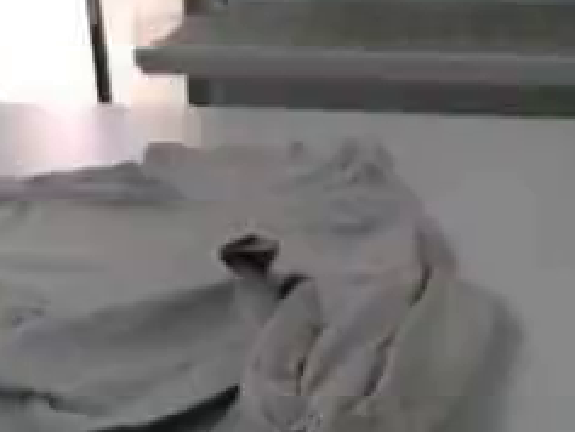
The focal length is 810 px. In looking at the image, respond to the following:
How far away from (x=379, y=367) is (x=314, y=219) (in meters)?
0.18

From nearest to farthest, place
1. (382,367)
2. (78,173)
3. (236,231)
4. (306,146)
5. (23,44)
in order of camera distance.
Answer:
(382,367) → (236,231) → (78,173) → (306,146) → (23,44)

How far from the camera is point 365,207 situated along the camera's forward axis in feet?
1.62

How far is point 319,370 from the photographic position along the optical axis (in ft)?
1.04

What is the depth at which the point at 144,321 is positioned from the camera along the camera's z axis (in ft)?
1.20

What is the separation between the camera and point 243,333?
1.198 ft

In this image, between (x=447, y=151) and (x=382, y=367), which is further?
(x=447, y=151)

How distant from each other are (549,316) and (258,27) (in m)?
1.12

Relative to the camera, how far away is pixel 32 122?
71.3 centimetres

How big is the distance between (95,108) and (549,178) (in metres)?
0.41

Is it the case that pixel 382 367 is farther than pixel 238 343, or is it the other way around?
pixel 238 343

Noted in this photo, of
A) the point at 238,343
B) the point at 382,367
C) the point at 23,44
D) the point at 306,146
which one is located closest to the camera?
the point at 382,367

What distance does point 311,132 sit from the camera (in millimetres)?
670

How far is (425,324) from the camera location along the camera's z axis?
0.35 metres

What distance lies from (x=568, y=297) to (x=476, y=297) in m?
0.05

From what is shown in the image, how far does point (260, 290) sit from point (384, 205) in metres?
0.13

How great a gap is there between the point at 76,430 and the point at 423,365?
140mm

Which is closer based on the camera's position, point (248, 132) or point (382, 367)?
point (382, 367)

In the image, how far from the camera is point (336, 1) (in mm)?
1597

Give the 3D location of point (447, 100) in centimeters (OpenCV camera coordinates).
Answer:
(30.7, -21.7, 157.5)

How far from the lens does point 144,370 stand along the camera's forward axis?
341mm

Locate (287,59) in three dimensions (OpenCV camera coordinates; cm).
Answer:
(0.0, -23.3, 125.7)

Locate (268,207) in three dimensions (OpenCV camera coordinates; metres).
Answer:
(-0.012, -0.004, 0.507)
